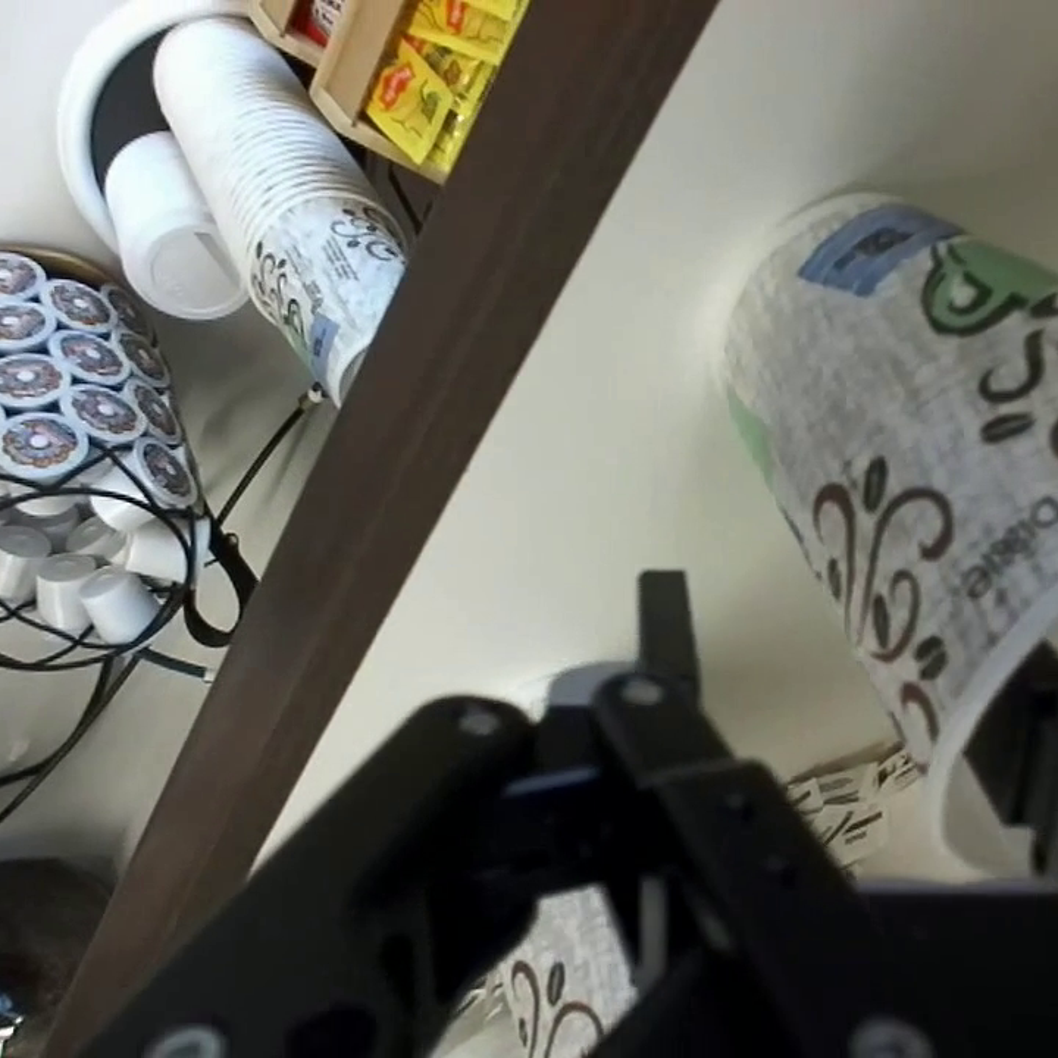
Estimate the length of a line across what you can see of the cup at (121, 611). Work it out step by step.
True size ≈ 5.0 cm
Opposite edges: (91, 576), (141, 634)
Size in the image = √((141 - 91)² + (634 - 576)²) = 77 px
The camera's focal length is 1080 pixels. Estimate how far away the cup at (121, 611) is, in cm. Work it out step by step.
Distance = focal length × true size / size in the image = 1080 × 5.0 / 77 = 70.1 cm
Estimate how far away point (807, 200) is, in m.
0.21
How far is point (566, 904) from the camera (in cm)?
23.6
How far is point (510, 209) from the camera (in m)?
0.21
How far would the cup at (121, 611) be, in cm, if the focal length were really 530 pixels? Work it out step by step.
Distance = focal length × true size / size in the image = 530 × 5.0 / 77 = 34.4 cm
